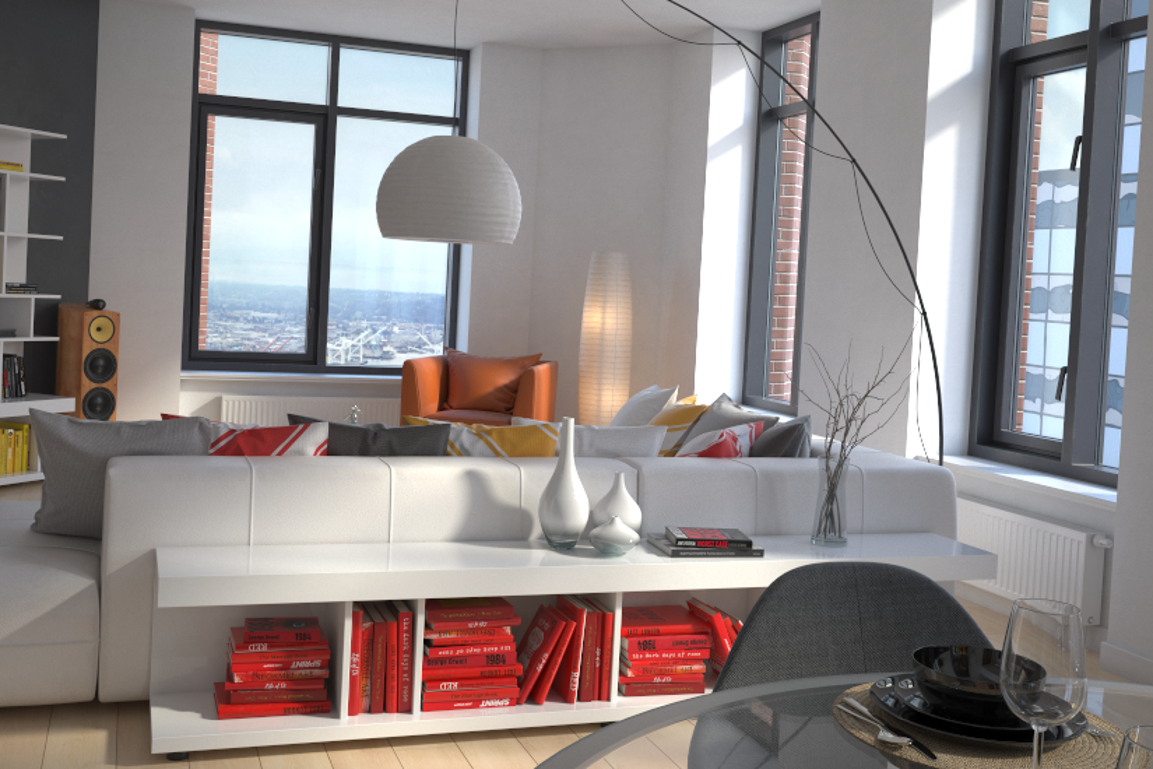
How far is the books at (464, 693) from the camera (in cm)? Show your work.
Edges: (422, 692), (518, 694)
Physical size: about 28.1 cm
Size in the image = sqrt((518 - 422)^2 + (694 - 692)^2) = 96 px
Focal length: about 1240 px
Depth = focal length * physical size / size in the image = 1240 * 28.1 / 96 = 363.0 cm
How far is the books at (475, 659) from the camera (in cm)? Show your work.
Edges: (422, 663), (516, 658)
Physical size: about 27.8 cm
Size in the image = sqrt((516 - 422)^2 + (663 - 658)^2) = 94 px
Depth = focal length * physical size / size in the image = 1240 * 27.8 / 94 = 366.7 cm
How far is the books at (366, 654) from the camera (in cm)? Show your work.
Edges: (367, 609), (364, 712)
Physical size: about 29.6 cm
Size in the image = sqrt((367 - 364)^2 + (712 - 609)^2) = 103 px
Depth = focal length * physical size / size in the image = 1240 * 29.6 / 103 = 356.3 cm
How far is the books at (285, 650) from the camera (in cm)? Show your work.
Edges: (230, 650), (330, 652)
Physical size: about 28.4 cm
Size in the image = sqrt((330 - 230)^2 + (652 - 650)^2) = 100 px
Depth = focal length * physical size / size in the image = 1240 * 28.4 / 100 = 352.2 cm
